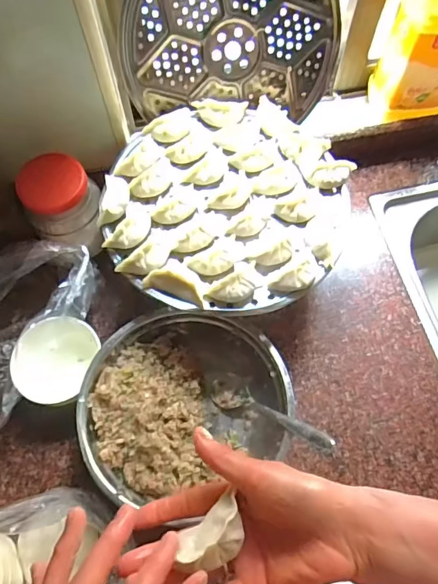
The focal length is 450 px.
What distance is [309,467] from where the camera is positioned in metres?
0.56

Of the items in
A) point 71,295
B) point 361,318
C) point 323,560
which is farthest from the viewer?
point 361,318

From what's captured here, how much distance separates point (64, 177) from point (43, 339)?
0.20 m

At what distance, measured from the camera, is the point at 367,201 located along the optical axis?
713 mm

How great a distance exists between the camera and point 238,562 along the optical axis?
1.037ft

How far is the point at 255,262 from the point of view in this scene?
52.5 centimetres

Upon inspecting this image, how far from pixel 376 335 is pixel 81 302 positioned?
396mm

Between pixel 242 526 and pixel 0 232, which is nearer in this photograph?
pixel 242 526

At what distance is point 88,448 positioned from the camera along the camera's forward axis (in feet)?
1.66

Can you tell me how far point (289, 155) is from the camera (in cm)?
59.0

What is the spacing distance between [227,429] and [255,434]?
0.04 meters

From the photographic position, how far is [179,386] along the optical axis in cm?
55.9

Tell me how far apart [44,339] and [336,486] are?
39.9cm

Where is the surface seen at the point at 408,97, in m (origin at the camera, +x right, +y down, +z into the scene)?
(0.281, -0.287, 0.665)

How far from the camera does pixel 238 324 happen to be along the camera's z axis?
57.0 centimetres

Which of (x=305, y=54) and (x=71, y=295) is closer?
(x=71, y=295)

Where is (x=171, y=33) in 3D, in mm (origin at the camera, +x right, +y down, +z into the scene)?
(-62, -335, 585)

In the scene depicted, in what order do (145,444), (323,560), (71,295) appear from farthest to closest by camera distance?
(71,295)
(145,444)
(323,560)

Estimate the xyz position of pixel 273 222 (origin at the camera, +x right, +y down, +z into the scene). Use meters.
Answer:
(0.067, -0.086, 0.559)

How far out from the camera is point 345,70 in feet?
2.36

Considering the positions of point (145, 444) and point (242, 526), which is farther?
point (145, 444)

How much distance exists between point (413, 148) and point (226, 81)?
326 mm

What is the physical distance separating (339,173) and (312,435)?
0.32m
